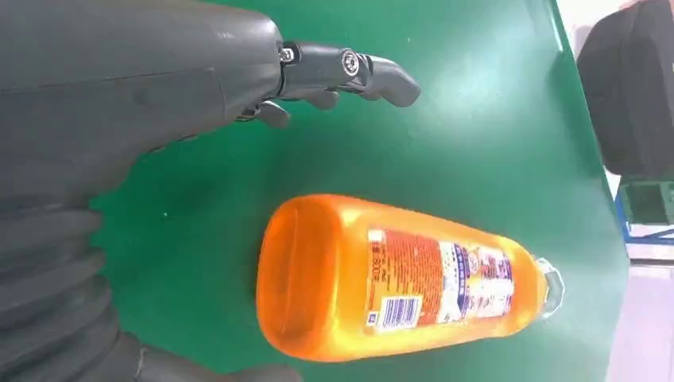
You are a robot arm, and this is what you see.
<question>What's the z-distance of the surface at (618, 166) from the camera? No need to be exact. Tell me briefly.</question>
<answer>The camera is 53 centimeters from the surface at (618, 166).</answer>
